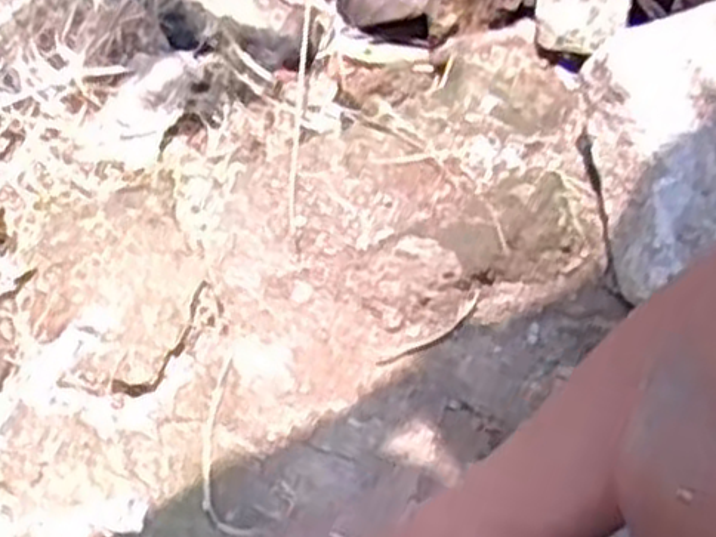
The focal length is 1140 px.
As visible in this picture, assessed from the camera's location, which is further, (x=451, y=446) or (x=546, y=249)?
(x=546, y=249)

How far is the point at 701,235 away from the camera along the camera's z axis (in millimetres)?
803

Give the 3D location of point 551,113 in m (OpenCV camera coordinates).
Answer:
(0.160, -0.129, 0.959)

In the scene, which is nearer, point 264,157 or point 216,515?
point 216,515

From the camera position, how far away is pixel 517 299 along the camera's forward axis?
852 mm

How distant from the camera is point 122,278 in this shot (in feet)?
2.784

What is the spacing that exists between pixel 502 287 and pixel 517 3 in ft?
1.066

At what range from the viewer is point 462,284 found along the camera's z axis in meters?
0.844

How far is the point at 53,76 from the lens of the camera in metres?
0.965

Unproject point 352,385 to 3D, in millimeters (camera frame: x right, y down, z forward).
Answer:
(-4, 82, 806)

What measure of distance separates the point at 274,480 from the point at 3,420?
19.3cm

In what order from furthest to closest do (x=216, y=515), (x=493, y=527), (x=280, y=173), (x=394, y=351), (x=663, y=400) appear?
(x=280, y=173)
(x=394, y=351)
(x=216, y=515)
(x=493, y=527)
(x=663, y=400)

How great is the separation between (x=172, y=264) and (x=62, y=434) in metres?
0.166

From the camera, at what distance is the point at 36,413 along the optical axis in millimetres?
791

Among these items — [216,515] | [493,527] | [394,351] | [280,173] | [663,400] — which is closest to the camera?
[663,400]

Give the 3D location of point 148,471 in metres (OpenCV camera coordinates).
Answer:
(-0.140, 0.136, 0.756)

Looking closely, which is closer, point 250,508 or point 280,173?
point 250,508

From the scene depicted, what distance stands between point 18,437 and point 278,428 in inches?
6.99

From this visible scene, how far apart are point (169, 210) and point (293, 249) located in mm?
114

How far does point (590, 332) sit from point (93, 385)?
1.182 ft

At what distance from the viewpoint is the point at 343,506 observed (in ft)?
2.445

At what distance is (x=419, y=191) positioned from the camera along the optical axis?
2.972 ft

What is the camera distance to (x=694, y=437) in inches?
10.11
